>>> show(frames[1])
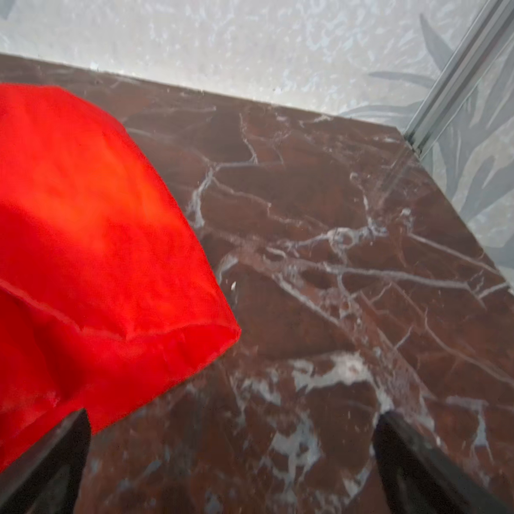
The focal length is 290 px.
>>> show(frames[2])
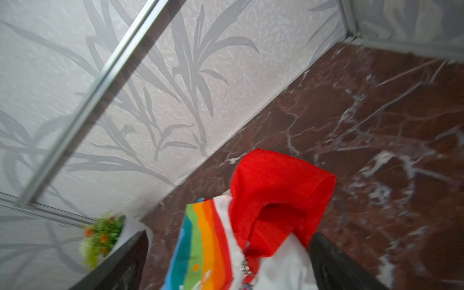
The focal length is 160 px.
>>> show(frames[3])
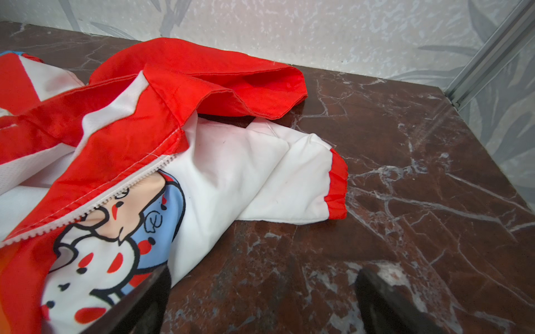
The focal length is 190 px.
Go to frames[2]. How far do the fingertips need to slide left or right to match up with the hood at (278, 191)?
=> Right by 4.1 inches
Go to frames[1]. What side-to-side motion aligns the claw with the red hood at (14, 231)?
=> Left by 3.8 inches
